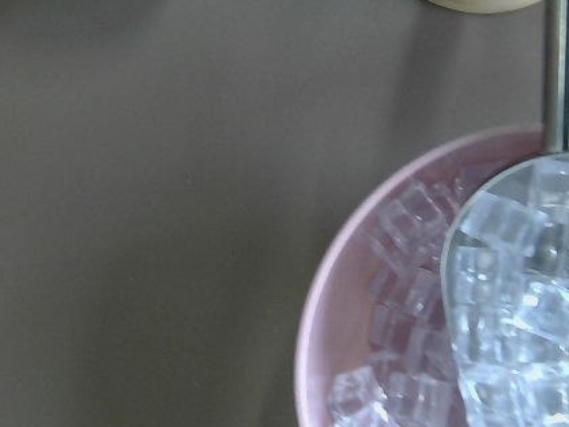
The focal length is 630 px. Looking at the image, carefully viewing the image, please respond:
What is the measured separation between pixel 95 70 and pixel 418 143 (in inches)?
7.19

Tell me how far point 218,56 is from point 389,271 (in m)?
0.15

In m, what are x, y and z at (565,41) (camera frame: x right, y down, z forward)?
(0.102, -0.063, 0.223)

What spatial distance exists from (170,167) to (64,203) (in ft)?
0.20

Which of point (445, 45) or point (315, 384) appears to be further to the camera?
point (445, 45)

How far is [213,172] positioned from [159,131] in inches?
1.44

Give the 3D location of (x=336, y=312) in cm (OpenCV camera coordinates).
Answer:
(2.5, 4.6, 29.6)

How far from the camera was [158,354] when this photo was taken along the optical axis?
0.34m

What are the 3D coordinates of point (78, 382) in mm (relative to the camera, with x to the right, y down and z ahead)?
(-108, 89, 339)

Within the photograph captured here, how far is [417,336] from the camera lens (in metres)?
0.30

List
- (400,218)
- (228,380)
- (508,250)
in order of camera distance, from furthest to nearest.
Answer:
(228,380)
(400,218)
(508,250)

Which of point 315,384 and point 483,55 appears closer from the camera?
point 315,384

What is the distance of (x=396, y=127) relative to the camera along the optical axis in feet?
1.15

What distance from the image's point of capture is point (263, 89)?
13.78 inches

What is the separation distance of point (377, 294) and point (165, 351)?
11.7 centimetres

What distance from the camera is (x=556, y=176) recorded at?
250 millimetres

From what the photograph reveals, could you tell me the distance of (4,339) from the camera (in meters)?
0.34

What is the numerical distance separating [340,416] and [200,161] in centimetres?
15.4

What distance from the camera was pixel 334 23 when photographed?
13.88 inches

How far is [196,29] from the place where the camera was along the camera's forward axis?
352 mm

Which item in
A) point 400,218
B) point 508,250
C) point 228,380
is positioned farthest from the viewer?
point 228,380

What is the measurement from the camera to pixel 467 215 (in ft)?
0.83

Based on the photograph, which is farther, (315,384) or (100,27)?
(100,27)
